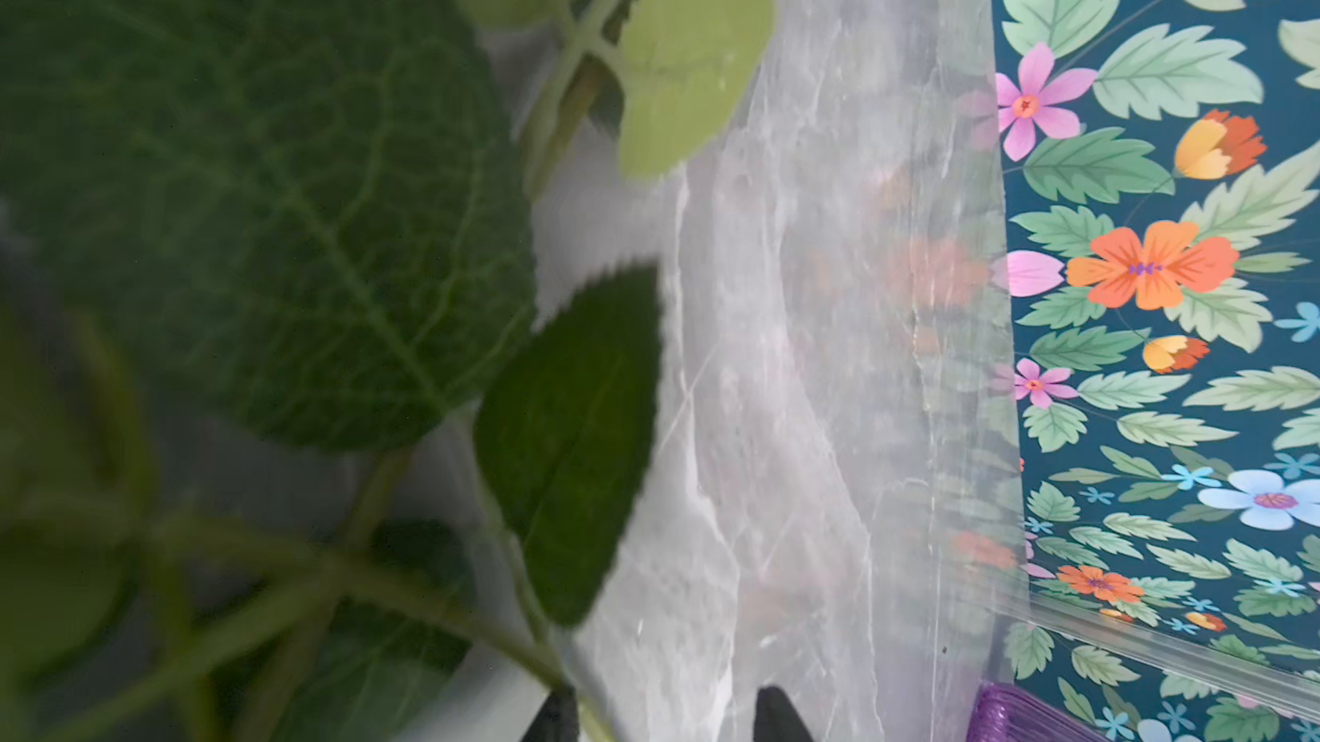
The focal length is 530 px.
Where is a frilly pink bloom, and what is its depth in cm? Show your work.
Location: (1028, 112)
Edges: (1026, 53), (1062, 138)
Size in pixels = √((1062 - 1026)² + (138 - 53)²) = 92 px
Real size ≈ 5.2 cm
Depth = focal length × real size / size in pixels = 530 × 5.2 / 92 = 30.0 cm
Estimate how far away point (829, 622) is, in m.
0.21
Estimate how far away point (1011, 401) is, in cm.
43.0
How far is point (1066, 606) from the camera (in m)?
0.77
